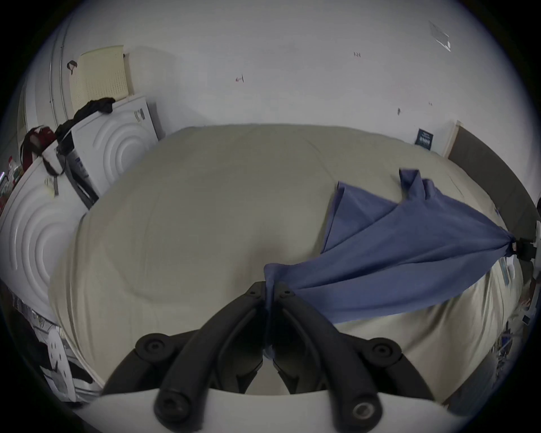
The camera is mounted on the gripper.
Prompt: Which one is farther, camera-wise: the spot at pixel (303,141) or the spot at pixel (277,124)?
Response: spot at pixel (277,124)

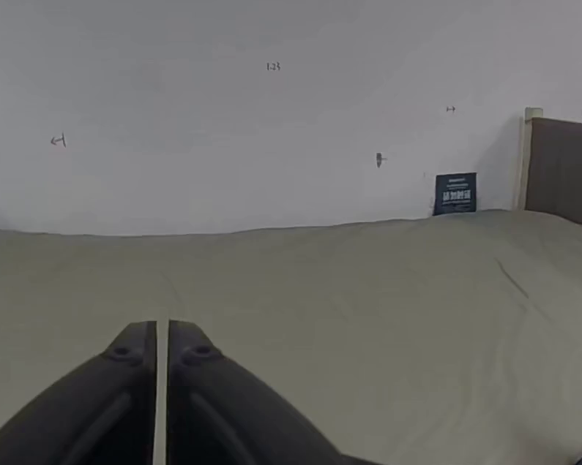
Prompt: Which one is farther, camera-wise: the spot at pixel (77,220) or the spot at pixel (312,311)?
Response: spot at pixel (77,220)

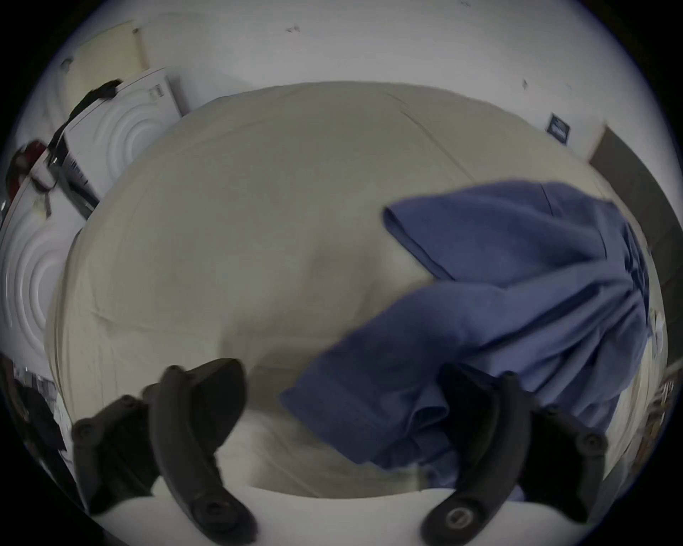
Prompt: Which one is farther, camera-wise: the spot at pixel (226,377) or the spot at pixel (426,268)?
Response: spot at pixel (426,268)

